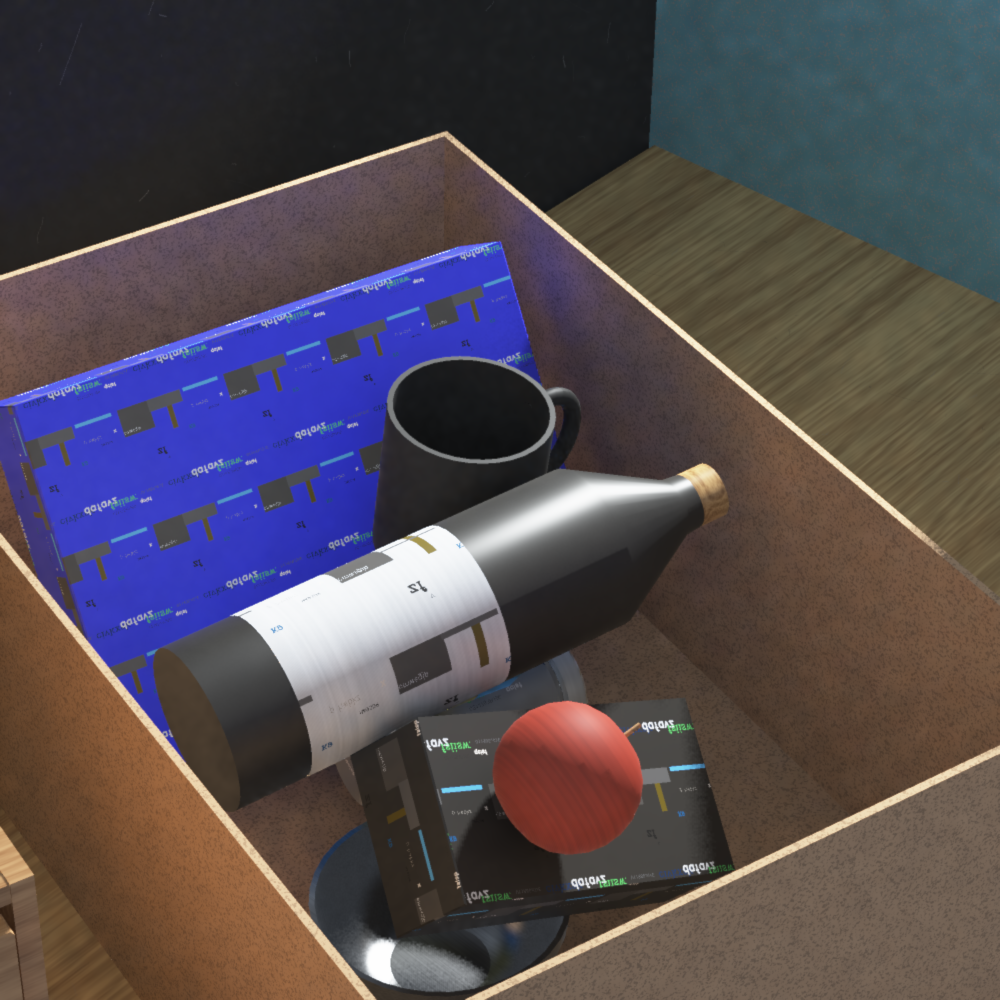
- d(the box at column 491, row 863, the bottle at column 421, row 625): 0.12 m
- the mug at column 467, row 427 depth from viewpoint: 1.63 m
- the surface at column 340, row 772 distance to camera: 1.64 m
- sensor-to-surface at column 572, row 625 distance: 1.49 m
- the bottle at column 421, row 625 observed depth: 1.45 m
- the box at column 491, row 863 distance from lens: 1.41 m
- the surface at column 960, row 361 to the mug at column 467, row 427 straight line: 0.49 m
